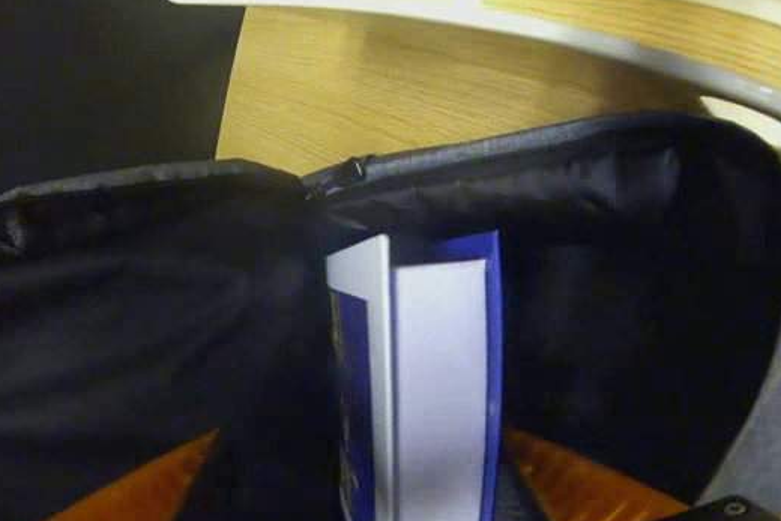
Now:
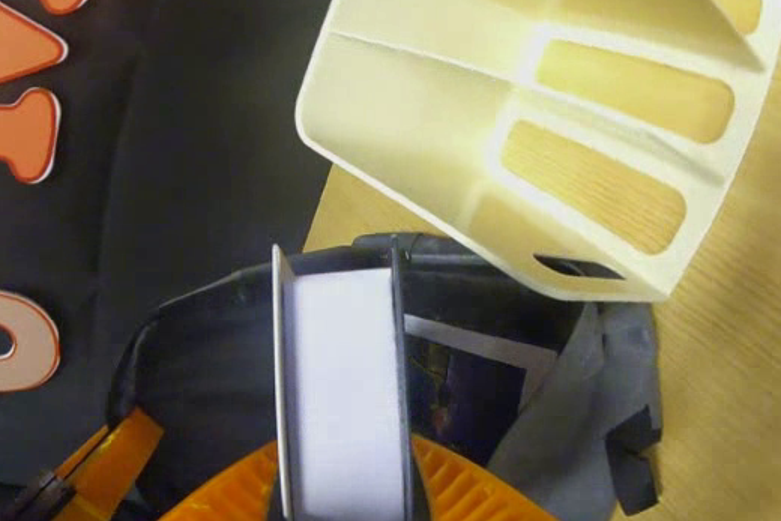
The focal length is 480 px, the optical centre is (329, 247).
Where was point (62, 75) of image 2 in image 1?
out of view
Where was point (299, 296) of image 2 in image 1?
moved
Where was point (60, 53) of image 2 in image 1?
out of view
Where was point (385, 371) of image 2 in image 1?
moved
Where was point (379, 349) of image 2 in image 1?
moved
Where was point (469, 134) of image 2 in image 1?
out of view
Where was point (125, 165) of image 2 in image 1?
out of view
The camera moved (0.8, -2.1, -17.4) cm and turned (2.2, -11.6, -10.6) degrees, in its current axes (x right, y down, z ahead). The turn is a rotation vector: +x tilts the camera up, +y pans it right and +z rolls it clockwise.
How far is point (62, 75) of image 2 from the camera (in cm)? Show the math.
In image 1: out of view, so can't triangulate
Depth ≈ 42.9 cm
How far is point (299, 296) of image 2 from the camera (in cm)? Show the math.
In image 1: it moved, so can't triangulate
Depth ≈ 13.7 cm
